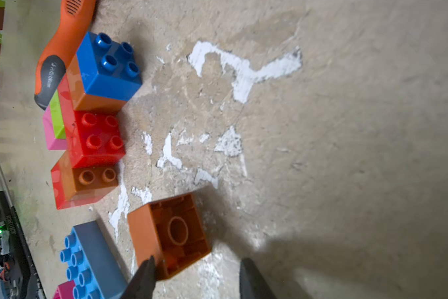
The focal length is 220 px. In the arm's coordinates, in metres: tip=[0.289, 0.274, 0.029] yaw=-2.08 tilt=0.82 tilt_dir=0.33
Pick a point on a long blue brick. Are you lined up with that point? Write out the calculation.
Long blue brick: at (89, 270)
Spot straight below the gripper: (223, 254)
Error right in the picture ≈ -0.106 m
Error up in the picture ≈ -0.034 m
Picture right, in the arm's axes = (cos(yaw), sin(yaw)) = (cos(-2.08), sin(-2.08)) = (-0.487, -0.873)
Picture up, in the arm's axes = (-sin(yaw), cos(yaw)) = (0.873, -0.487)
Move = error right × picture right + error up × picture up = -0.106 × (-0.487, -0.873) + (-0.034) × (0.873, -0.487) = (0.022, 0.109) m
New position = tip + move = (0.289, 0.274) + (0.022, 0.109) = (0.311, 0.383) m
Length of the move = √(0.022² + 0.109²) = 0.111 m
Lined up (within 0.02 m)? 0.111 ≥ 0.02, so no
